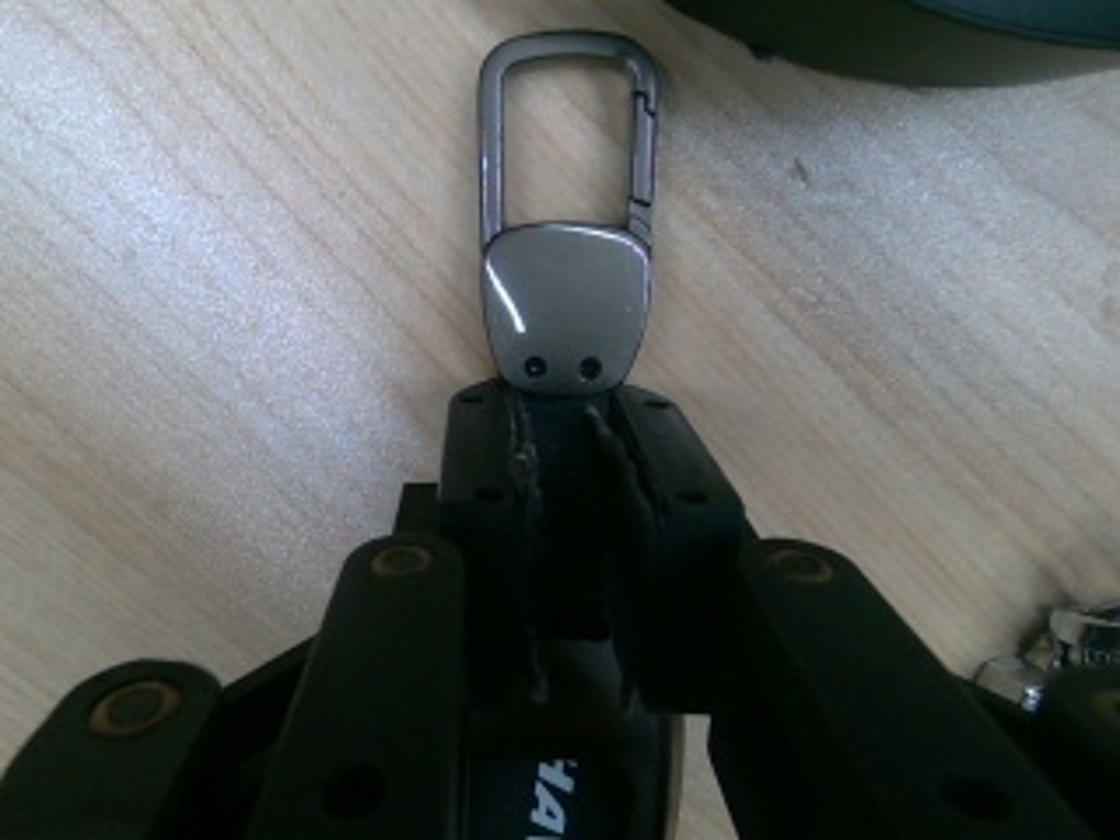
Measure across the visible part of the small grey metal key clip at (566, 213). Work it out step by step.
Actual span ≈ 2.1 cm
Opposite edges: (484, 213), (649, 213)
Span in pixels = 649 − 484 = 165 px
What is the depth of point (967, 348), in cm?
10.3
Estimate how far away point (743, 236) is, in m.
0.099
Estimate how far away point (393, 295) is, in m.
0.101
